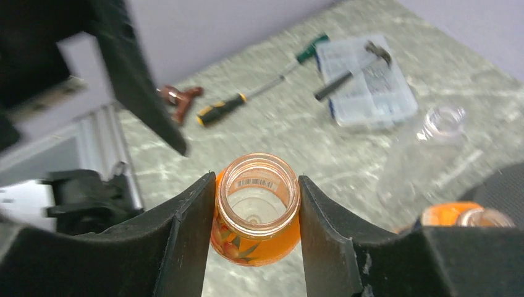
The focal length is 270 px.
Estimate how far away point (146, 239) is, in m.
0.064
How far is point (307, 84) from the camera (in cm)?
55.6
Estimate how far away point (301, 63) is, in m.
0.585
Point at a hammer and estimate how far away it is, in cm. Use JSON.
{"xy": [376, 49], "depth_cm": 49.9}
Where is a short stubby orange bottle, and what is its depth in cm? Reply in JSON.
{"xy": [255, 231], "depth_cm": 12.0}
